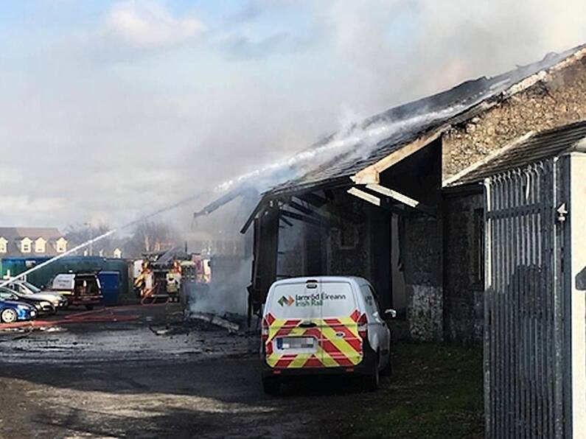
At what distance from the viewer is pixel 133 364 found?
683 inches

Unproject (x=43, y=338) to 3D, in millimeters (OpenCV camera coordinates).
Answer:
(-7111, 3398, 24688)

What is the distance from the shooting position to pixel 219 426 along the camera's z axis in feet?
34.5

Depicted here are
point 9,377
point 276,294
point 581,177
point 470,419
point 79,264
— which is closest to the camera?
point 581,177

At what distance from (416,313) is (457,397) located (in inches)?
261

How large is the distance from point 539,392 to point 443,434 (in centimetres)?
297

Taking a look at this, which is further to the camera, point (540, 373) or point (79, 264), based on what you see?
point (79, 264)

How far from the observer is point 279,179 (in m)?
25.9

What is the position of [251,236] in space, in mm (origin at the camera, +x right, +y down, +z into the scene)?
(-1426, 599, 29891)

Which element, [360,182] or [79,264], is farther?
[79,264]

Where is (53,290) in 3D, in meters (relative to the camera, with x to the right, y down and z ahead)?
(-11.16, 3.32, 40.31)

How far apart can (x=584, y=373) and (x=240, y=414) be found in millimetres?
6050

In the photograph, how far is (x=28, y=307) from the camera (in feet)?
104

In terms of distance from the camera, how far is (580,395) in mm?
6070

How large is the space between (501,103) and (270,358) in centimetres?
745

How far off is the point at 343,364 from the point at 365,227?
9213mm

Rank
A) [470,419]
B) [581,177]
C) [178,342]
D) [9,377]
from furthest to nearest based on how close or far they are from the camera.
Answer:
[178,342], [9,377], [470,419], [581,177]

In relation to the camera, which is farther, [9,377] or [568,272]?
[9,377]

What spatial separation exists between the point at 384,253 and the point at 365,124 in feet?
29.4

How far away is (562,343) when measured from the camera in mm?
6184

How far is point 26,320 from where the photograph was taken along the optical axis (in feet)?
103

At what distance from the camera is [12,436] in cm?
1026

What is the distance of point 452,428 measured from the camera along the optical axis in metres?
9.49
